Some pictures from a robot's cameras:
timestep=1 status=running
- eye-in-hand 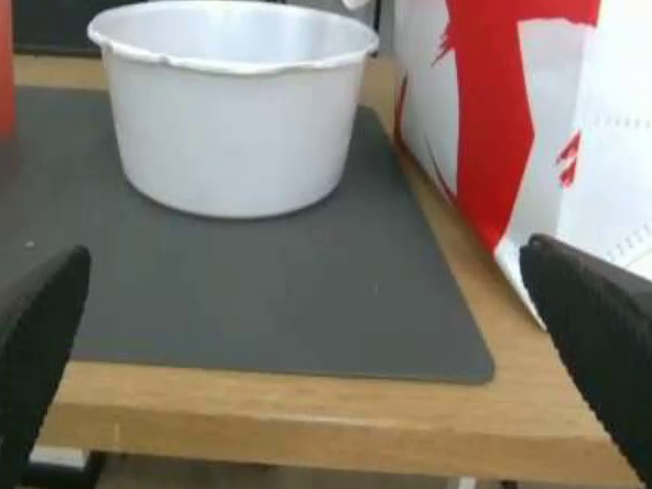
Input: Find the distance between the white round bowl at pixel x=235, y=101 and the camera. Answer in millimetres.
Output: 340
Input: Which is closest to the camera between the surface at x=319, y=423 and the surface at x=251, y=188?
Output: surface at x=319, y=423
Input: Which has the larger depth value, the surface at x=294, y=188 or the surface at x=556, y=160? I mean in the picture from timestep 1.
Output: surface at x=294, y=188
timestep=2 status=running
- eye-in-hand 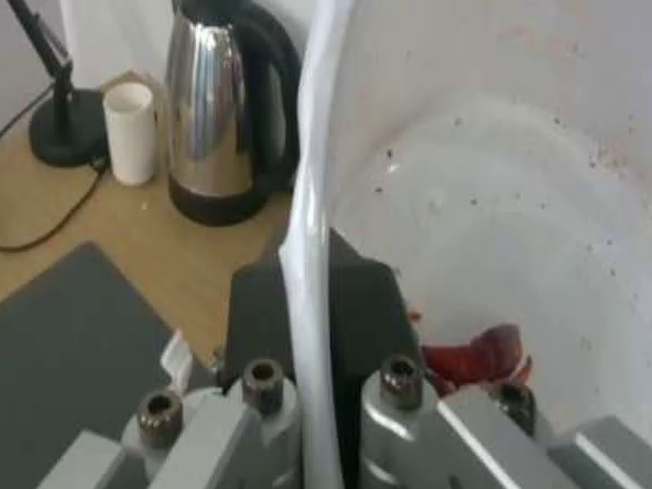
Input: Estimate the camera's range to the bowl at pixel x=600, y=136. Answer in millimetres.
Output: 210
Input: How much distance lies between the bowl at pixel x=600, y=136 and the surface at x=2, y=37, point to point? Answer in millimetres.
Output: 1225
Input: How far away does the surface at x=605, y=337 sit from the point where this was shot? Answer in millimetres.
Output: 206
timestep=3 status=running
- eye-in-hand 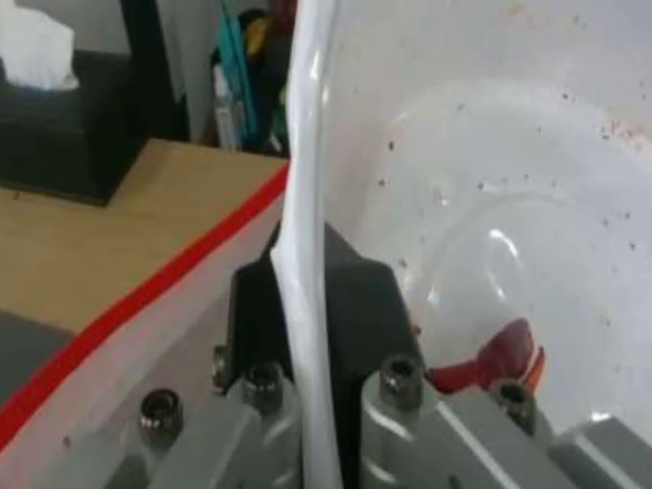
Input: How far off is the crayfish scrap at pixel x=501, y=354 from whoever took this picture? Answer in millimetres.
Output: 194
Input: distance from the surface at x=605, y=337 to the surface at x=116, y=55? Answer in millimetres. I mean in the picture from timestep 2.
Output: 1045
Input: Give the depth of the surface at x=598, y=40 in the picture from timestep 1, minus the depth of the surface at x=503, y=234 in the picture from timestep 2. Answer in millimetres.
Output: 77
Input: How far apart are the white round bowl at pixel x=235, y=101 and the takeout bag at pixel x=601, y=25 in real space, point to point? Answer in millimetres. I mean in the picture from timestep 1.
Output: 205
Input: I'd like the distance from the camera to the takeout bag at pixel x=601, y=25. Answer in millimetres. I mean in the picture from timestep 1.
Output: 279
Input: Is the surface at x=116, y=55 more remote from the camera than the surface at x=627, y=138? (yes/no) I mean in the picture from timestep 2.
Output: yes
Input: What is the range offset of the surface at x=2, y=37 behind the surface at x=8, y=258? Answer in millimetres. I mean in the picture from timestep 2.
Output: 419
